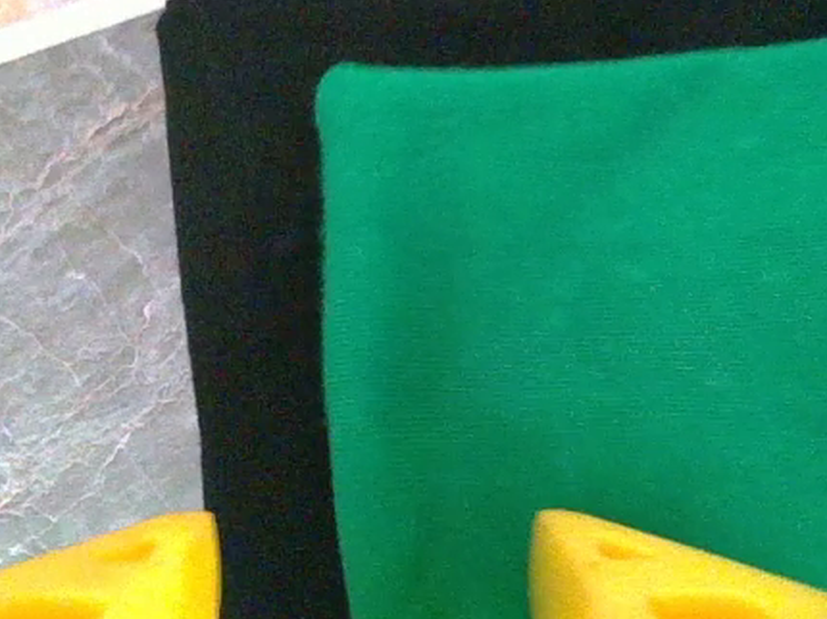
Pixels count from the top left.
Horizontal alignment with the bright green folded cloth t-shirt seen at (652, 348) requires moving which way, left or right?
right
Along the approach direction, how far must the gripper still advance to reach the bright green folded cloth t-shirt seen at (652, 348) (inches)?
1.0
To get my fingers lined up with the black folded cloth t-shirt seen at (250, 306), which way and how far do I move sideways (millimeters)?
left by 20
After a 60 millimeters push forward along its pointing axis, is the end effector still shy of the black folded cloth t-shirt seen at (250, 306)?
No.
